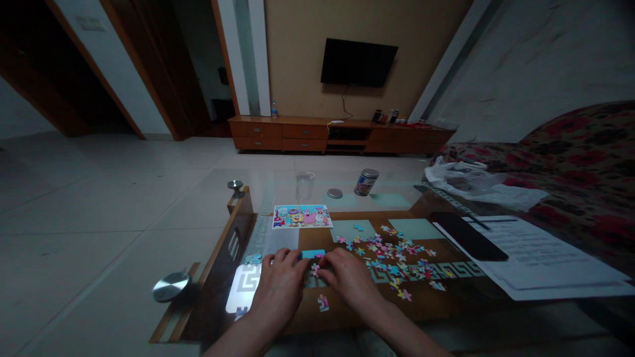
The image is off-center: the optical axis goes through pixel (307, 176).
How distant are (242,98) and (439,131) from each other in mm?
2218

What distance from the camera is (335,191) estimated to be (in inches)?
21.33

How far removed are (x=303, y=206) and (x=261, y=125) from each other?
1.299 m

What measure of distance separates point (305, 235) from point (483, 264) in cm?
56.0

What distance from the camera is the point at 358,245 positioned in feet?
1.196

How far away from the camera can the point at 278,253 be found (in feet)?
0.932

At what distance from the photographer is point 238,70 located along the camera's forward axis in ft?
4.621

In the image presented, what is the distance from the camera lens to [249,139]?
1531 millimetres

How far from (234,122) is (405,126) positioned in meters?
1.791

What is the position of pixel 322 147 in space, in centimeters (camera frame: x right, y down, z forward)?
(16.3, -41.4, 166.5)

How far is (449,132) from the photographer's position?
1791mm

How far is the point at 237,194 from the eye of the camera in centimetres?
61.7

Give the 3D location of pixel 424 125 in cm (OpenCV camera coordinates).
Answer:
(132.2, -75.5, 174.7)

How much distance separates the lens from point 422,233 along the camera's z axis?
41.3cm

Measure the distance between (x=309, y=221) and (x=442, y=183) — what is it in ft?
1.908

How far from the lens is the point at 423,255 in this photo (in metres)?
0.353

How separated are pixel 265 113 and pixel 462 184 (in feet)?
5.886

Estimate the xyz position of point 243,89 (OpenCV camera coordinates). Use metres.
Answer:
(-0.630, -1.140, 1.534)
